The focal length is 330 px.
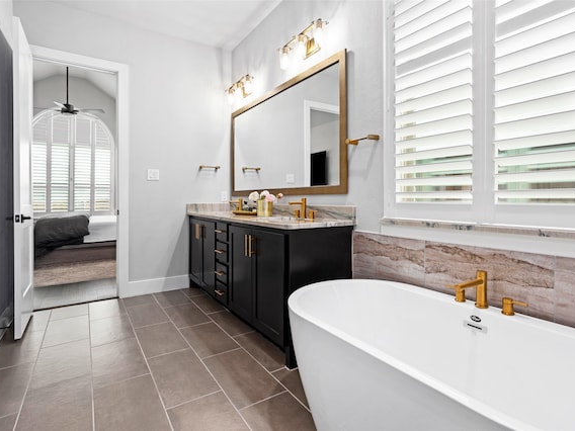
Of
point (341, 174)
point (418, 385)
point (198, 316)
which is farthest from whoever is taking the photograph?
point (198, 316)

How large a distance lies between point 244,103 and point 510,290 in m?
3.04

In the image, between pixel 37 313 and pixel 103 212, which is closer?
pixel 37 313

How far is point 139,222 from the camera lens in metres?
3.43

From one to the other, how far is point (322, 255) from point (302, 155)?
971 mm

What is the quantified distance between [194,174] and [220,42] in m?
1.51

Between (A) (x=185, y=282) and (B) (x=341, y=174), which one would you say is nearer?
(B) (x=341, y=174)

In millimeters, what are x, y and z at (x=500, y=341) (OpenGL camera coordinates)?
(835, -494, -1264)

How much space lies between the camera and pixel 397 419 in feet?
2.98

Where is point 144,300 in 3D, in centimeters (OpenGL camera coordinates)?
(-139, -83, -324)

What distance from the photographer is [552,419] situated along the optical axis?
1080 mm

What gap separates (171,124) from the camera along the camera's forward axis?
356cm

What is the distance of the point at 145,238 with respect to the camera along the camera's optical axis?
3471mm

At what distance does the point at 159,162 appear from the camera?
11.5ft

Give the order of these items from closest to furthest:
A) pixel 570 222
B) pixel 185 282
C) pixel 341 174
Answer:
pixel 570 222
pixel 341 174
pixel 185 282

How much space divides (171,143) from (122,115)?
1.67ft

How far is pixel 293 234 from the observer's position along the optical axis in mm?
1920

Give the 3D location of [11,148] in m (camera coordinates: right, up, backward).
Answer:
(-2.17, 0.53, -2.65)

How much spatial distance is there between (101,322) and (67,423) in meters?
1.32

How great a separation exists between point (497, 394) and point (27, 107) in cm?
349

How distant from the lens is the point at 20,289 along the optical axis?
2.30 meters

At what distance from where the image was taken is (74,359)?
205cm

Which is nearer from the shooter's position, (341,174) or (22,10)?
(341,174)
